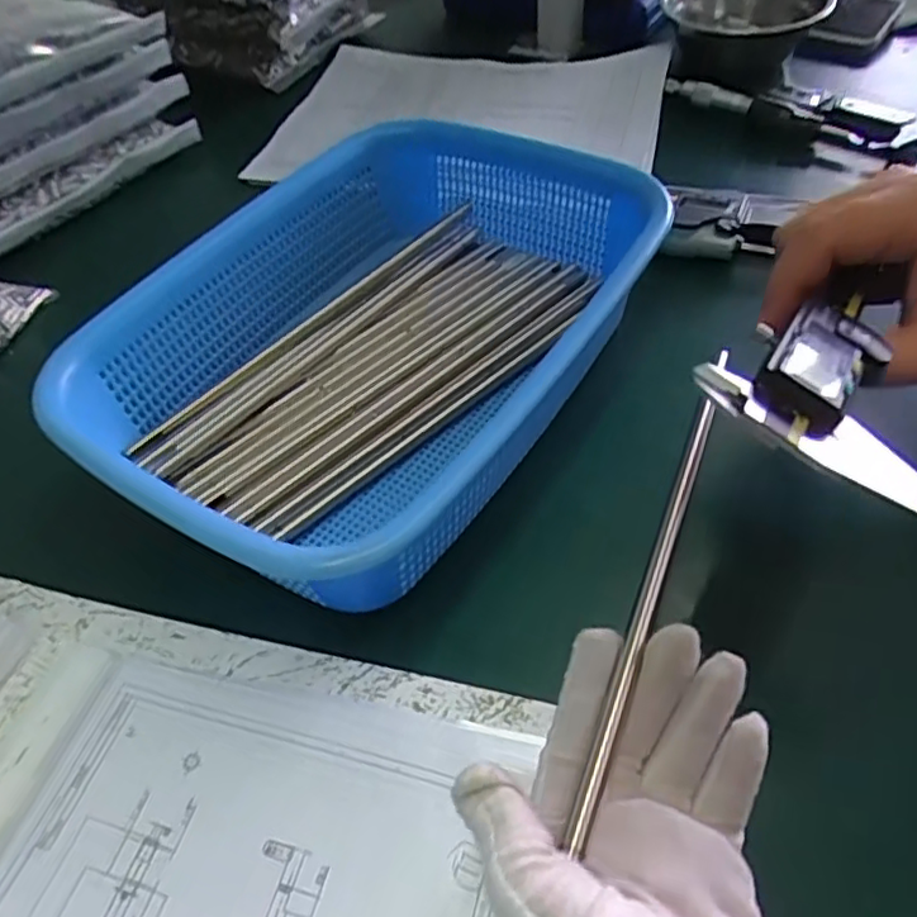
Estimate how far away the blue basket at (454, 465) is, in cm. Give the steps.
Edges: (539, 141), (210, 550)
Actual size ≈ 26.2 cm
Size in pixels = sqrt((539 - 210)^2 + (550 - 141)^2) = 525 px
Focal length ≈ 740 px
Distance from the camera = focal length * actual size / size in pixels = 740 * 26.2 / 525 = 36.9 cm
